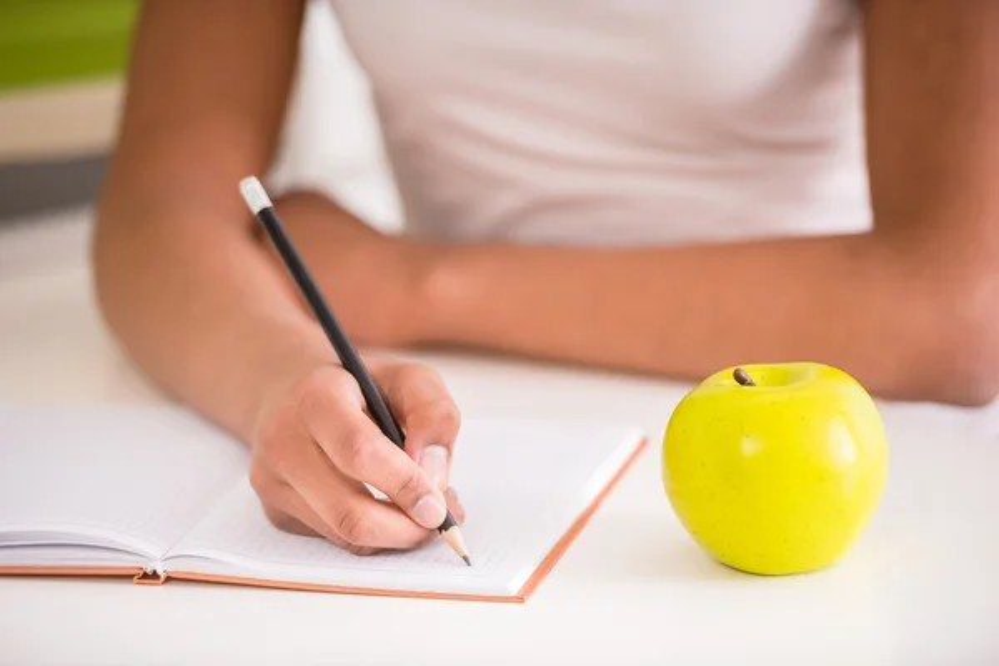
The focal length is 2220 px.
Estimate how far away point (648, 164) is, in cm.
108.8
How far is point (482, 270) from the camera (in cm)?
101.7
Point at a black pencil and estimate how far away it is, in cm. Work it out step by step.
Location: (337, 333)
Edge pixels: (243, 180), (470, 563)
Size in the image = sqrt((470 - 243)^2 + (563 - 180)^2) = 445 px
True size ≈ 16.5 cm
Distance = focal length * true size / size in the image = 2220 * 16.5 / 445 = 82.3 cm
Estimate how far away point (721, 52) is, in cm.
100.6
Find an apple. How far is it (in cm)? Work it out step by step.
Location: (776, 465)
Edge pixels: (663, 480), (886, 450)
Size in the image = sqrt((886 - 663)^2 + (480 - 450)^2) = 225 px
True size ≈ 7.8 cm
Distance = focal length * true size / size in the image = 2220 * 7.8 / 225 = 77.0 cm
